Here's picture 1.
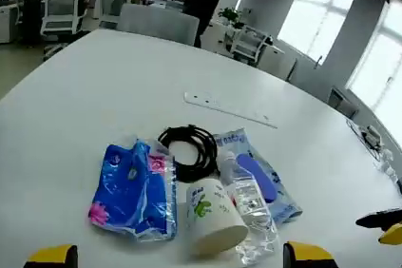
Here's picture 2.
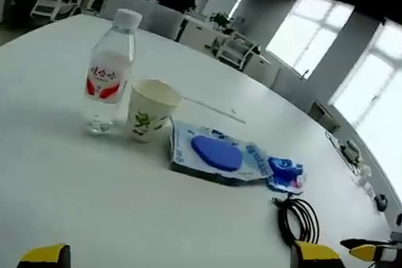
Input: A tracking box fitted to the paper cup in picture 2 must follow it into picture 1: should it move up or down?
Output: Down
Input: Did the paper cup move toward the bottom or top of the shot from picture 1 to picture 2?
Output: Top
